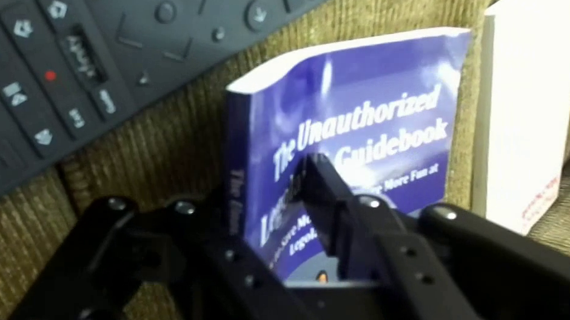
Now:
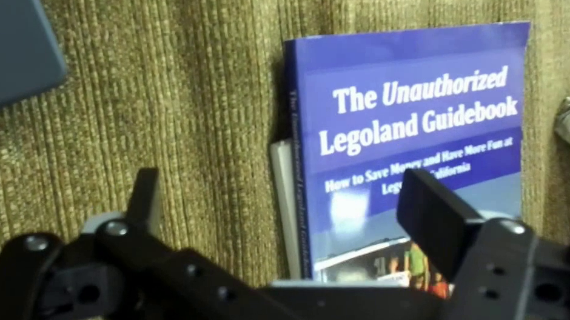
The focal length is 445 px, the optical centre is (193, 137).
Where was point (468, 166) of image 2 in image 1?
out of view
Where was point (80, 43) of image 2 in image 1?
out of view
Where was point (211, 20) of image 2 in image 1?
out of view
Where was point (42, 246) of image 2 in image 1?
on the gripper
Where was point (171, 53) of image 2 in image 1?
out of view
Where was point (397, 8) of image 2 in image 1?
out of view
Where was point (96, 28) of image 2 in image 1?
out of view
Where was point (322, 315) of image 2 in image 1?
on the gripper
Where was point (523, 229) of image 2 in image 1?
on the gripper
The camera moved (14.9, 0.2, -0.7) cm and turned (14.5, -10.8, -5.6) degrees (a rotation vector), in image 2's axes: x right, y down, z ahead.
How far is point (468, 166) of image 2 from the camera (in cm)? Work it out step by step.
Same point in image 1: out of view, so can't triangulate
Depth by eye: about 23.8 cm
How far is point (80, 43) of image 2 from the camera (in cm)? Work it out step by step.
Same point in image 1: out of view, so can't triangulate
Depth by eye: about 17.0 cm
